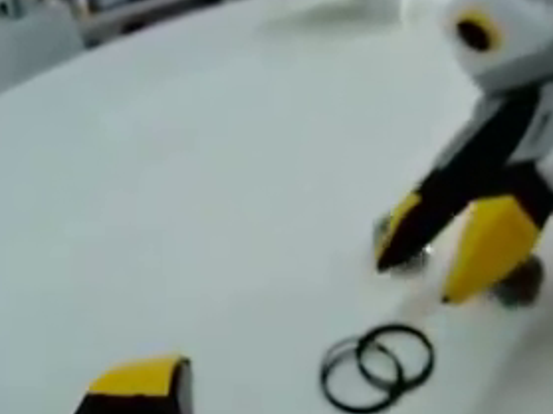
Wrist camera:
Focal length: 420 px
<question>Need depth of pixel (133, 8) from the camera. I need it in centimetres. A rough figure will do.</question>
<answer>Approximately 199 centimetres</answer>
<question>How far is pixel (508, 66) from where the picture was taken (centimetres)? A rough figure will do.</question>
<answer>Approximately 20 centimetres</answer>
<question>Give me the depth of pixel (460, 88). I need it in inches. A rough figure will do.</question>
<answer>Approximately 20 inches</answer>
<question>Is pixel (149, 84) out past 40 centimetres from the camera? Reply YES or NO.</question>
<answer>YES</answer>
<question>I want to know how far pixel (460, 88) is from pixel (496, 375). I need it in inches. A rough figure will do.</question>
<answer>Approximately 16 inches</answer>
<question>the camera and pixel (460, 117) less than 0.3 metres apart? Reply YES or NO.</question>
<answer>NO</answer>
